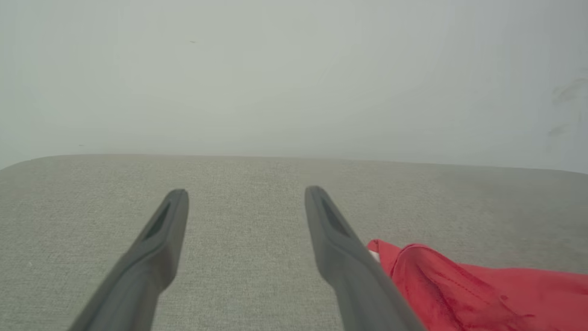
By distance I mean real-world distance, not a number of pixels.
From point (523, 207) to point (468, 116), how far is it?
0.35 metres

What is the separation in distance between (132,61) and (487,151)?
84.3 centimetres

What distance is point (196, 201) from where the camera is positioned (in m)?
0.35

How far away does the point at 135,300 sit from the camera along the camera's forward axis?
6.1cm

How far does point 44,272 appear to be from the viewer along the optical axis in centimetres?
23.8

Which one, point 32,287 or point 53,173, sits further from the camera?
point 53,173

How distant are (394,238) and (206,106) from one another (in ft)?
1.54

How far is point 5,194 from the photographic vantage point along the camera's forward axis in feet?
1.12

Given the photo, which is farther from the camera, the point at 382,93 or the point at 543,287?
the point at 382,93

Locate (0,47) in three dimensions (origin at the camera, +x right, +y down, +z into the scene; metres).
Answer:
(-0.590, -0.240, 0.521)

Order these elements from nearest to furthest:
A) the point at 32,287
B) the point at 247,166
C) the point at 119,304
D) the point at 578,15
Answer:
the point at 119,304 < the point at 32,287 < the point at 247,166 < the point at 578,15

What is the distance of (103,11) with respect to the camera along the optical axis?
523 millimetres

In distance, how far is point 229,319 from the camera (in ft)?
0.74

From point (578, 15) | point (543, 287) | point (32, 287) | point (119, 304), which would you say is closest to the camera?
point (119, 304)

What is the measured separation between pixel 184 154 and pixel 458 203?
1.788ft

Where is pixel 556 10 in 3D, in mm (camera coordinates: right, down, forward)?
(530, -313, 635)

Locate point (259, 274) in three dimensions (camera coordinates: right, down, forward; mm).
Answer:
(-32, 100, 267)

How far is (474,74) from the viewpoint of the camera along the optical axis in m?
0.68

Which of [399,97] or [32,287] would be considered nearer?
[32,287]

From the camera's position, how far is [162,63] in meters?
0.58

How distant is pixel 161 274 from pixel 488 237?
0.38 meters

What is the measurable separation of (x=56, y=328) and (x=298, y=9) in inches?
23.35

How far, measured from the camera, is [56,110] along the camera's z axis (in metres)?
0.59
